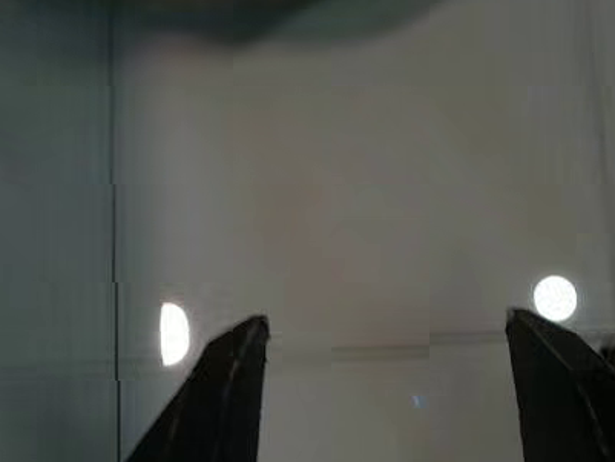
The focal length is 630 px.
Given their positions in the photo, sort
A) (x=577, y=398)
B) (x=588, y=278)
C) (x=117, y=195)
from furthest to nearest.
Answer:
(x=117, y=195), (x=588, y=278), (x=577, y=398)

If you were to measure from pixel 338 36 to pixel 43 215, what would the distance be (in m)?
0.466

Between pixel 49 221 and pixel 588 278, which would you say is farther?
pixel 49 221

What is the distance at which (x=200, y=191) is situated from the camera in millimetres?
847

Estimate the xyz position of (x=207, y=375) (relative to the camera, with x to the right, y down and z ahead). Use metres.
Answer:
(-0.014, 0.020, 0.089)

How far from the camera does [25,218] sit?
0.875 m

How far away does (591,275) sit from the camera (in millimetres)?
713

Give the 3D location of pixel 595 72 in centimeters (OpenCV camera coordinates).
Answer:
(36.4, -19.9, 78.9)

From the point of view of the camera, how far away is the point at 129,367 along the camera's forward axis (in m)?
0.813

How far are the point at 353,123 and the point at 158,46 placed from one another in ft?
0.950

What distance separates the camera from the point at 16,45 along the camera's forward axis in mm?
915

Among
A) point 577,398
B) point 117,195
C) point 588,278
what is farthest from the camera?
point 117,195

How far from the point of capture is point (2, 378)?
85.2 centimetres

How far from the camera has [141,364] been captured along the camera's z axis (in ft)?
2.655

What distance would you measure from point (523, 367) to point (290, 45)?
818 millimetres

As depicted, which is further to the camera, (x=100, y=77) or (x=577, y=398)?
(x=100, y=77)

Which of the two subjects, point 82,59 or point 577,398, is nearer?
point 577,398

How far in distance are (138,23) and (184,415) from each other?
89.0cm

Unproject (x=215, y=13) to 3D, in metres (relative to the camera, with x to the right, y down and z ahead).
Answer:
(-0.125, -0.297, 0.885)

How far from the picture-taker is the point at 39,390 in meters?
0.839

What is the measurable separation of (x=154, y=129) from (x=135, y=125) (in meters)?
0.027

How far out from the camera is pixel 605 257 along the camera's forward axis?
71.6 centimetres

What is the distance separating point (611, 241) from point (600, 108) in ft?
0.570
